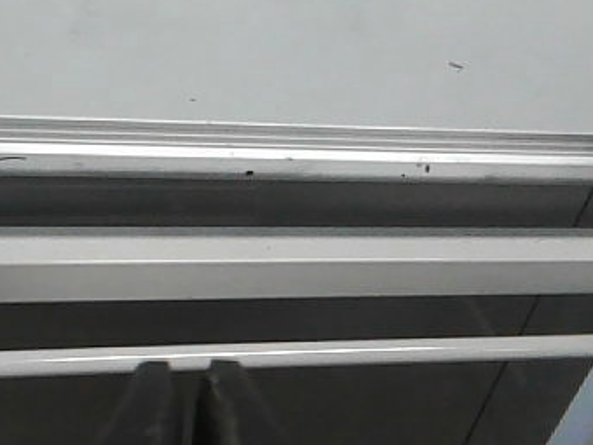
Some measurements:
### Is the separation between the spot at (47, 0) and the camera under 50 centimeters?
yes

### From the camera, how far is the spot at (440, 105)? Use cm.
approx. 29.6 centimeters

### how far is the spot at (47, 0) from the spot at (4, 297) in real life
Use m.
approx. 0.113 meters

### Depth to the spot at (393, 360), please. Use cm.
approx. 37.9 centimeters

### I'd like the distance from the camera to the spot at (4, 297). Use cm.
approx. 29.5 centimeters

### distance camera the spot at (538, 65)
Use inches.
approx. 11.6 inches

